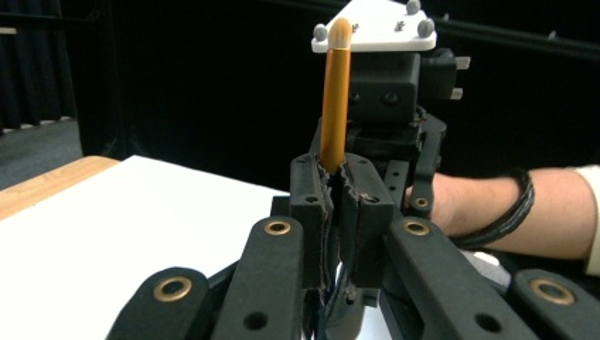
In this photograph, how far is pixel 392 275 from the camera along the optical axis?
0.074 m

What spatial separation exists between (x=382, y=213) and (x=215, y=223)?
404 mm

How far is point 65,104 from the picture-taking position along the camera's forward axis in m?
2.189

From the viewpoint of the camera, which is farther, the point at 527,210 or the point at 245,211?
the point at 245,211

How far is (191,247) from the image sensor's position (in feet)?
1.292

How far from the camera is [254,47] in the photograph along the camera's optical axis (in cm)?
113.2

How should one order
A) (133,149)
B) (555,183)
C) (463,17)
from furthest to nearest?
(133,149)
(463,17)
(555,183)

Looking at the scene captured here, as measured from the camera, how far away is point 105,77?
4.172ft

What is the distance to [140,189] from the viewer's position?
19.47 inches

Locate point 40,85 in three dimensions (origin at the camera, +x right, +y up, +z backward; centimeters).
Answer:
(-169.4, 55.4, -198.7)

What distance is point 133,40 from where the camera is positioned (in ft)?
4.125

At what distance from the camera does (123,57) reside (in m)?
1.250

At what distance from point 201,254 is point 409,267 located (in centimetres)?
36.6

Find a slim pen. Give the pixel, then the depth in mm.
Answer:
(336, 99), 92 mm

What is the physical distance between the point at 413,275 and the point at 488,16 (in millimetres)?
1191

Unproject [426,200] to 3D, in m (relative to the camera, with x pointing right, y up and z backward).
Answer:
(0.059, -0.014, -0.144)

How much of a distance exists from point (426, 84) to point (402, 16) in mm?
36
